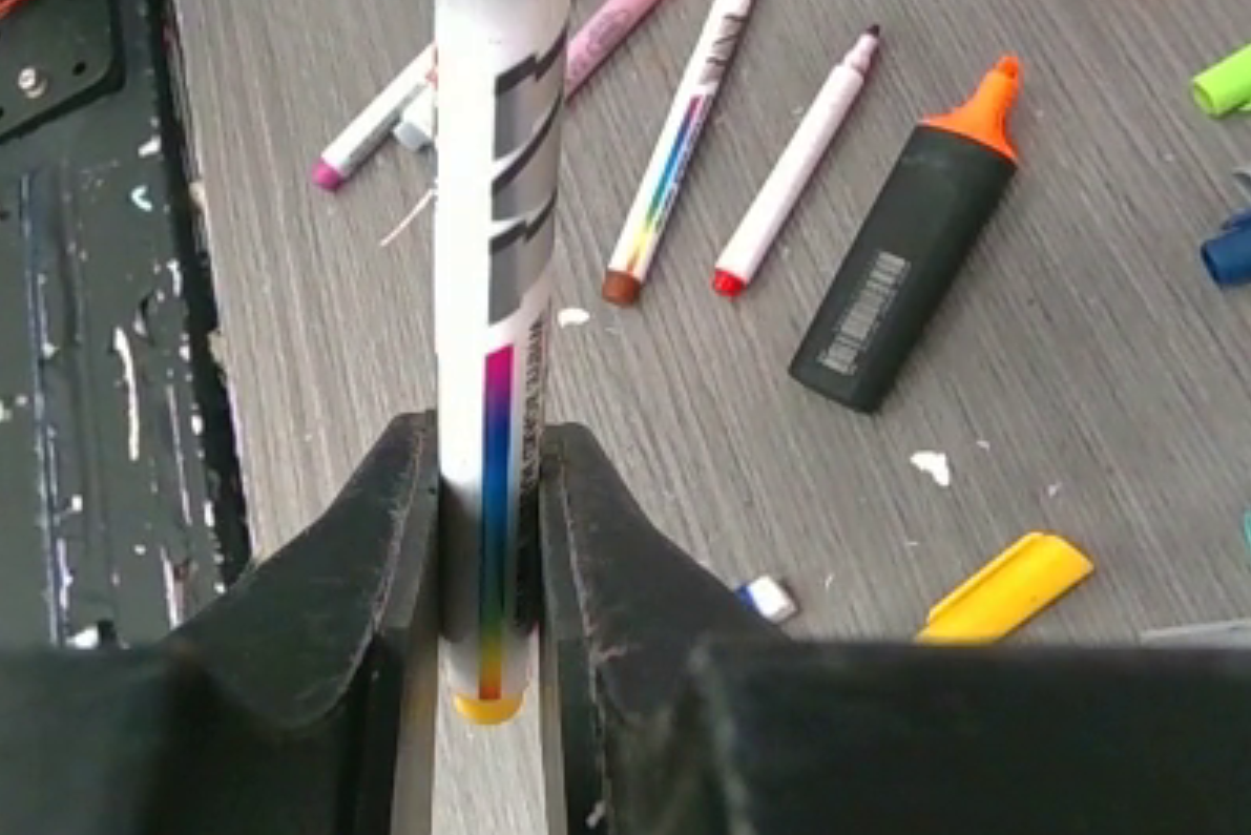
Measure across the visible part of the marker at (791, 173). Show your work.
Physical size ≈ 8.5 cm
Endpoints: (722, 291), (876, 30)
Apparent size = √((876 − 722)² + (291 − 30)²) = 303 px
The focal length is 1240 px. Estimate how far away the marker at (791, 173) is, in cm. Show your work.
Depth = focal length × physical size ÷ apparent size = 1240 × 8.5 ÷ 303 = 34.8 cm
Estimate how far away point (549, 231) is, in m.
0.104
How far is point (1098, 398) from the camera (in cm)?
28.9
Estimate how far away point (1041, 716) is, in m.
0.033
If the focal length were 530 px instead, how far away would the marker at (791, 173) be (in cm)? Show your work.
Depth = focal length × physical size ÷ apparent size = 530 × 8.5 ÷ 303 = 14.9 cm
